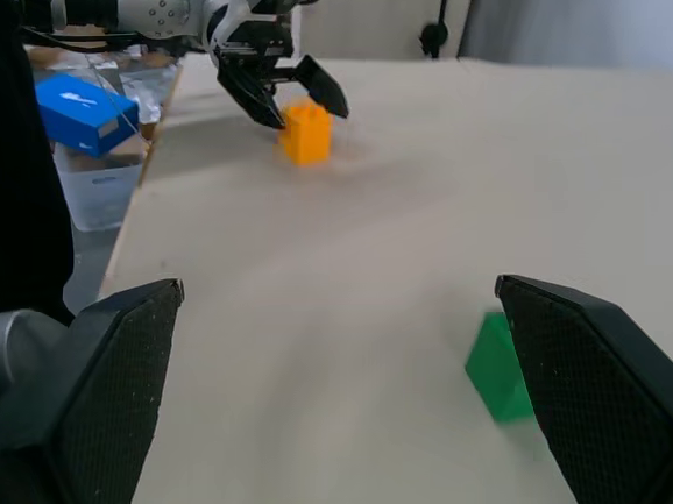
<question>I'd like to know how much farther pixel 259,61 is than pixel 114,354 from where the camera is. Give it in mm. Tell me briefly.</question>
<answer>Around 329 millimeters, I think.</answer>
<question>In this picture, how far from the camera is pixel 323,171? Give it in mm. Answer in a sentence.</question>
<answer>It's 396 millimeters away.</answer>
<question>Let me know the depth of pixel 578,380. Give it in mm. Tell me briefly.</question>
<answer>Somewhere near 74 millimeters.</answer>
